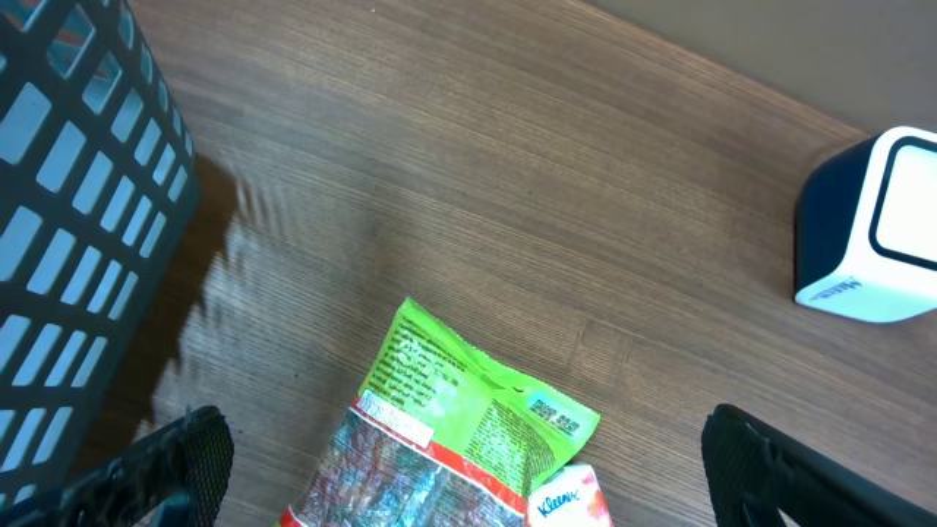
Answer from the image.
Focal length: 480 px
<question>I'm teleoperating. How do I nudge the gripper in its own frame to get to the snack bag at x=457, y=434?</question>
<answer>left by 0.6 cm, down by 13.3 cm, forward by 12.9 cm</answer>
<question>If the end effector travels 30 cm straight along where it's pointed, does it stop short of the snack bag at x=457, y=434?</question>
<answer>no</answer>
